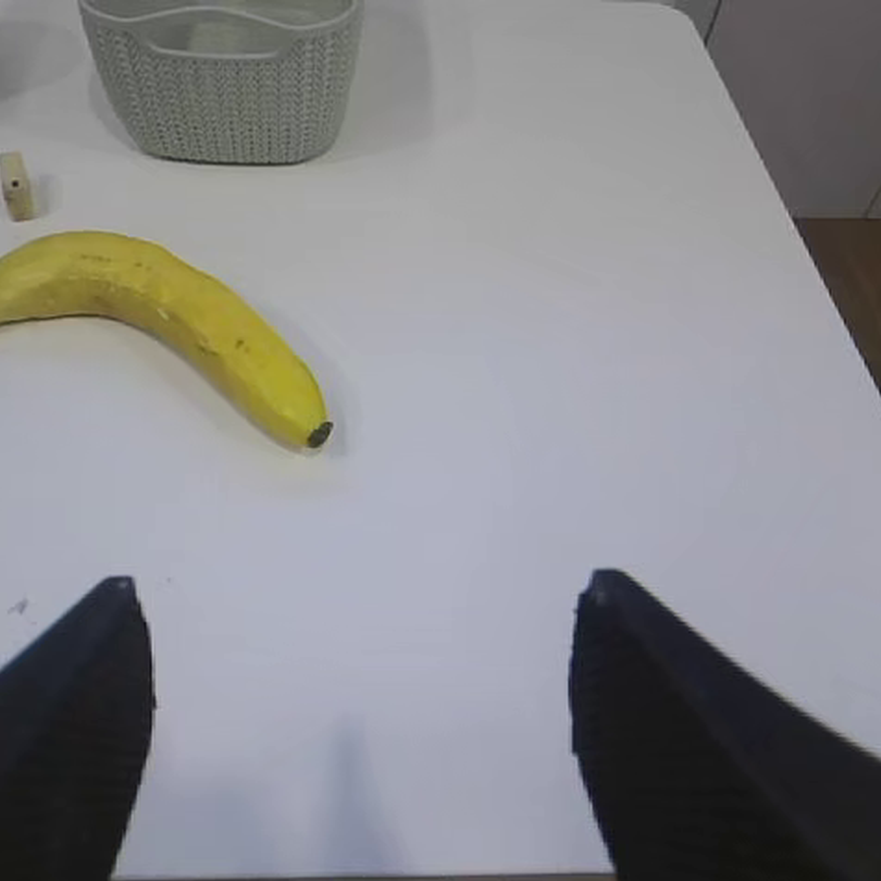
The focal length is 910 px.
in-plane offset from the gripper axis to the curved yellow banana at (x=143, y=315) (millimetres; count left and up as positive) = (95, -64)
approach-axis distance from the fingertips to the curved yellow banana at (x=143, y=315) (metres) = 0.31
